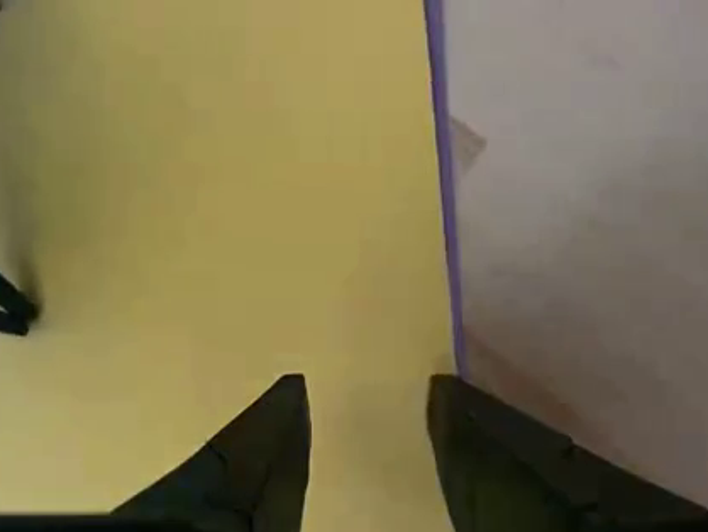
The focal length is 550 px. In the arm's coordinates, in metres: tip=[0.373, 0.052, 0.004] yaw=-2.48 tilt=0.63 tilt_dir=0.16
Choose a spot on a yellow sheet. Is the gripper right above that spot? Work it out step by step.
Yellow sheet: at (170, 149)
Spot straight below the gripper: (400, 393)
Gap right in the image ≈ -0.063 m
Gap up in the image ≈ 0.057 m
Image right, in the arm's axes = (cos(yaw), sin(yaw)) = (cos(-2.48), sin(-2.48)) = (-0.789, -0.614)
Image up, in the arm's axes = (-sin(yaw), cos(yaw)) = (0.614, -0.789)
Move = gap right · image right + gap up · image up = -0.063 · (-0.789, -0.614) + 0.057 · (0.614, -0.789) = (0.085, -0.006) m
New position = tip + move = (0.373, 0.052) + (0.085, -0.006) = (0.458, 0.046) m
Length of the move = √(0.085² + (-0.006)²) = 0.085 m
Lined up (within 0.02 m)? 0.085 ≥ 0.02, so no
